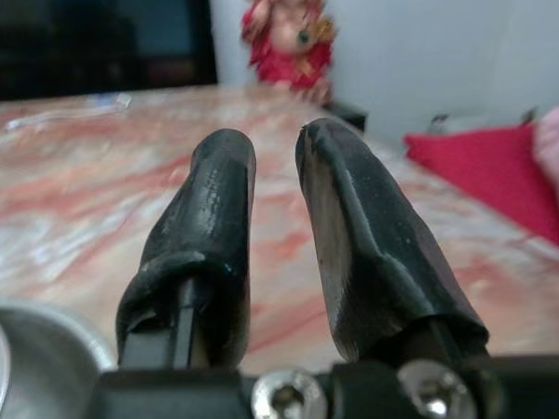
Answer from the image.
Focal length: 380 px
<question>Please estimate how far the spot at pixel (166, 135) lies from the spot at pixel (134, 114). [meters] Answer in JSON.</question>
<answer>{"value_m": 0.18}</answer>
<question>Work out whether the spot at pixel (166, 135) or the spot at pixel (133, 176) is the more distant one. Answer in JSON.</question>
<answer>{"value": "spot at pixel (166, 135)"}</answer>
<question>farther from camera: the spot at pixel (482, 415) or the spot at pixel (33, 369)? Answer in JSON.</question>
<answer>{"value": "spot at pixel (33, 369)"}</answer>
